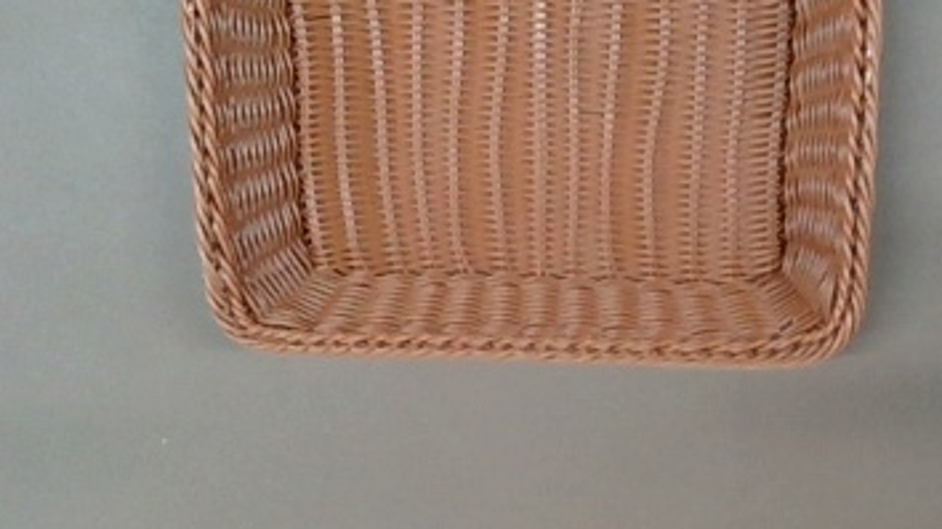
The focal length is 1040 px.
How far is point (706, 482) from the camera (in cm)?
61.5
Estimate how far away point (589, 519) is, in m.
0.622
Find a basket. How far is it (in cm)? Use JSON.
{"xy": [522, 105], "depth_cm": 56.8}
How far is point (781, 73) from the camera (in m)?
0.559
